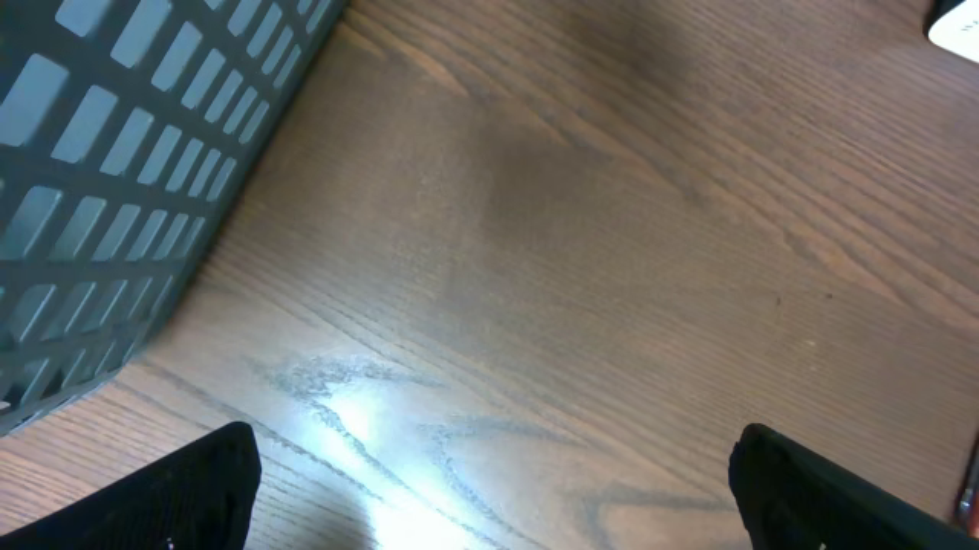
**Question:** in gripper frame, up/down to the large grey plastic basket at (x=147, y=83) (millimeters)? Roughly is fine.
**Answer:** Up by 57 millimeters

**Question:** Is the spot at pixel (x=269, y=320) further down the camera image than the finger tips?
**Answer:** No

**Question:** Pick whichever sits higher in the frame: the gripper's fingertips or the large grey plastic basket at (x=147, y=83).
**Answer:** The large grey plastic basket at (x=147, y=83)

